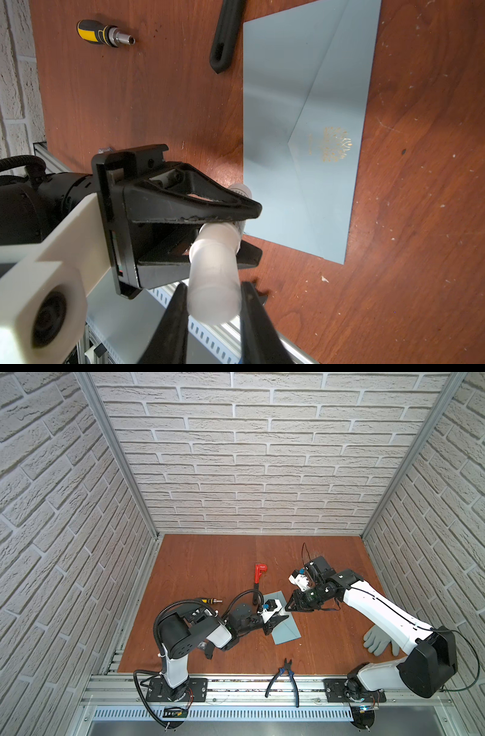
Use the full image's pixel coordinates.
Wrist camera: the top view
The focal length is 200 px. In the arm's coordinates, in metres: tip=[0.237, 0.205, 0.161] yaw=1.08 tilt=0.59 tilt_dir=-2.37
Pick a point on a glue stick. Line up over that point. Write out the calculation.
Glue stick: pixel (215, 252)
Going straight down, the gripper lands at: (211, 294)
Gap right in the picture ≈ -0.003 m
Gap up in the picture ≈ 0.014 m
Picture right, in the arm's axes = (cos(yaw), sin(yaw)) = (cos(1.08), sin(1.08)) = (0.471, 0.882)
Picture up, in the arm's axes = (-sin(yaw), cos(yaw)) = (-0.882, 0.471)
Move = gap right · picture right + gap up · picture up = -0.003 · (0.471, 0.882) + 0.014 · (-0.882, 0.471) = (-0.014, 0.004) m
New position = tip + move = (0.237, 0.205) + (-0.014, 0.004) = (0.223, 0.209) m
Distance to move = √((-0.014)² + 0.004²) = 0.015 m
Lined up before the move (within 0.02 m)? 0.015 < 0.02, so yes
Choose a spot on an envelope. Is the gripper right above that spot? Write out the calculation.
Envelope: pixel (281, 94)
Going straight down, the gripper lands at: (211, 294)
Gap right in the picture ≈ -0.016 m (as if seen from straight overhead; perspective puts the point's pixel right of the landing spot)
Gap up in the picture ≈ 0.090 m
Picture right, in the arm's axes = (cos(yaw), sin(yaw)) = (cos(1.08), sin(1.08)) = (0.471, 0.882)
Picture up, in the arm's axes = (-sin(yaw), cos(yaw)) = (-0.882, 0.471)
Move = gap right · picture right + gap up · picture up = -0.016 · (0.471, 0.882) + 0.090 · (-0.882, 0.471) = (-0.087, 0.028) m
New position = tip + move = (0.237, 0.205) + (-0.087, 0.028) = (0.150, 0.233) m
Distance to move = √((-0.087)² + 0.028²) = 0.091 m
Lined up (within 0.02 m)? 0.091 ≥ 0.02, so no
